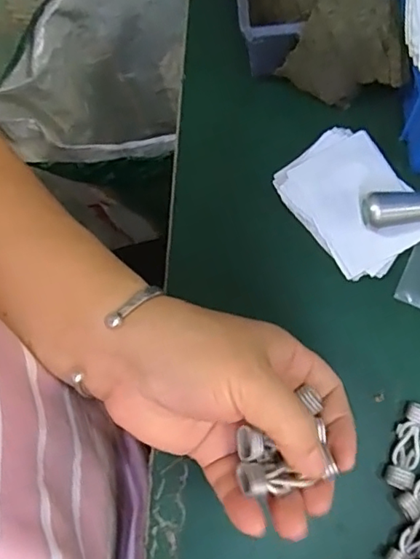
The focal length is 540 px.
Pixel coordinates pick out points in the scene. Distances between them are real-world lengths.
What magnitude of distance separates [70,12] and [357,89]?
0.352 meters

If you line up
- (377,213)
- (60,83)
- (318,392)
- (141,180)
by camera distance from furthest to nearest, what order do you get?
(60,83), (141,180), (377,213), (318,392)

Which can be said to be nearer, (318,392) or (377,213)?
(318,392)

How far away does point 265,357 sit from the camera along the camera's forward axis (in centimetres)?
22.7

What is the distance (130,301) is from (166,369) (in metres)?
0.034

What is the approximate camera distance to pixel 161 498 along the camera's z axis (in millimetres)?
301

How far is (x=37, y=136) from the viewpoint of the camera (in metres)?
0.551

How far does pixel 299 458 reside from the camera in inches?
8.88

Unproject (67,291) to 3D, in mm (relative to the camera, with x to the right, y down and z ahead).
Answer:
(-60, 5, 241)

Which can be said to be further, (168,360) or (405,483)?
(405,483)

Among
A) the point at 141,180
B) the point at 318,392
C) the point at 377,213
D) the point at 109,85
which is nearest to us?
the point at 318,392

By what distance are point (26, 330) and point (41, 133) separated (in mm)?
347

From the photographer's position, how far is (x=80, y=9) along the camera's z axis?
556 mm

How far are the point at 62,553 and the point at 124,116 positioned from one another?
64.6 cm

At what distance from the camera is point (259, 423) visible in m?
0.222

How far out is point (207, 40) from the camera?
1.119ft

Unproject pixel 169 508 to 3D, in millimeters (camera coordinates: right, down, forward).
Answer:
(-21, 126, 300)

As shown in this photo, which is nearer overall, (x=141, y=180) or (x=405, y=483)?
(x=405, y=483)

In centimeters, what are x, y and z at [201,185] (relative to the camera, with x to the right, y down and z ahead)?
(-0.5, -7.1, 41.2)

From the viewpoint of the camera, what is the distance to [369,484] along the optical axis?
292mm

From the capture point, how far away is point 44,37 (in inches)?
21.62

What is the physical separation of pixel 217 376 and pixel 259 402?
0.021 meters

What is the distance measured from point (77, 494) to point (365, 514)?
152mm
